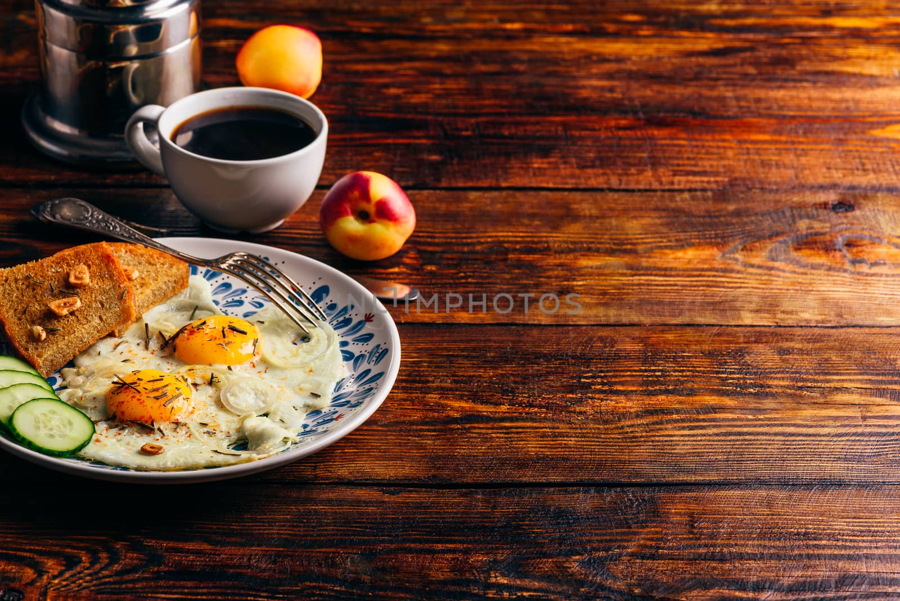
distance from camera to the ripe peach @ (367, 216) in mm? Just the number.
808
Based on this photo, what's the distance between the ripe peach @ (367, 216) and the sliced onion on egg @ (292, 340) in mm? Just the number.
119
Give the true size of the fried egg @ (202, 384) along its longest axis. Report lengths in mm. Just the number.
148
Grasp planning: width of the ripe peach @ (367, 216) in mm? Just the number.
60
